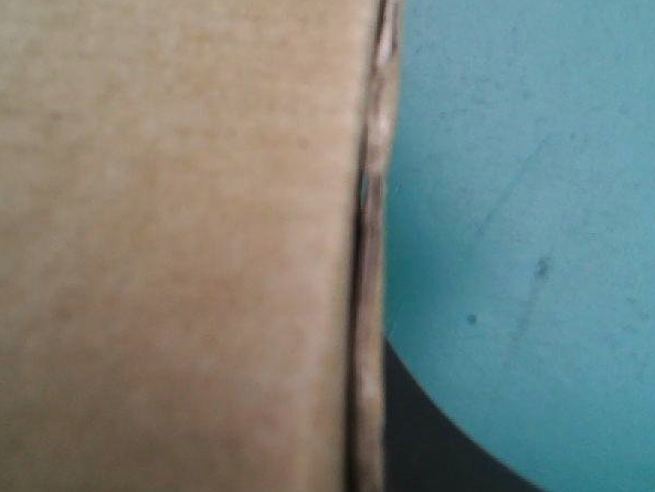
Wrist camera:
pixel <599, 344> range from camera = 24.0 cm
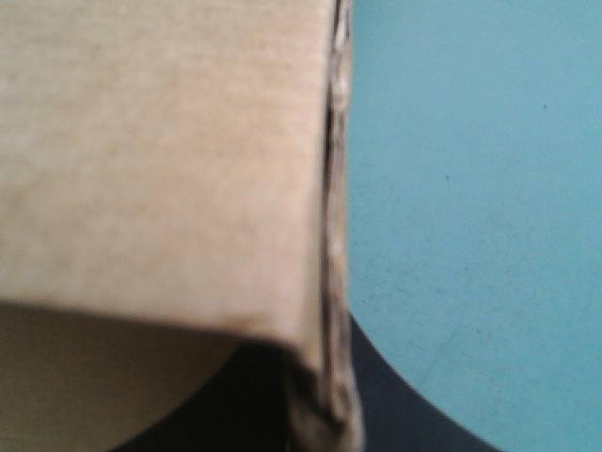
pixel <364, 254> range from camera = 24.4 cm
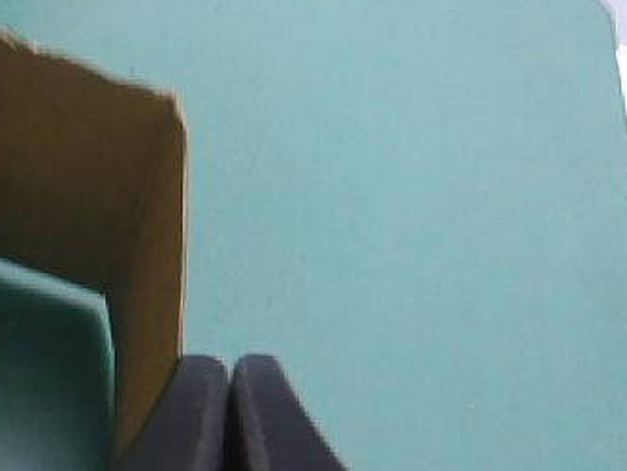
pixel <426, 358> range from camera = 52.9 cm
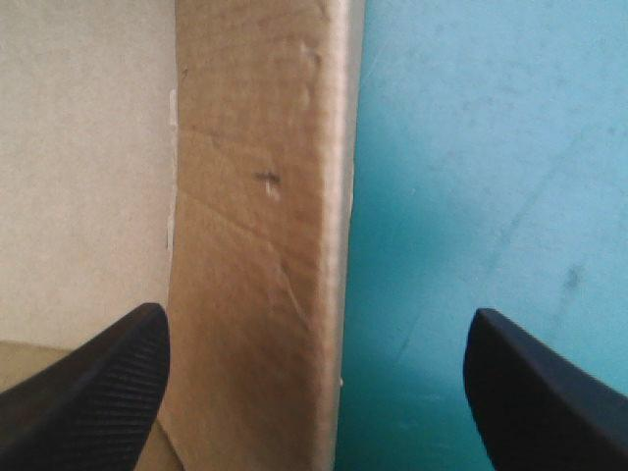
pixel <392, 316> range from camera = 20.5 cm
